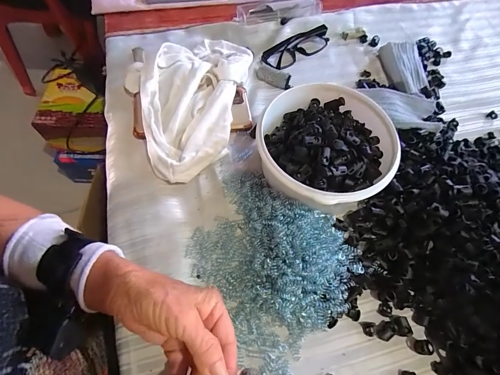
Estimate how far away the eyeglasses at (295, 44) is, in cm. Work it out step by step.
Edges: (261, 61), (327, 28)
True size ≈ 12.2 cm
Apparent size = sqrt((327 - 261)^2 + (61 - 28)^2) = 74 px
Focal length ≈ 290 px
Distance = focal length * true size / apparent size = 290 * 12.2 / 74 = 47.8 cm
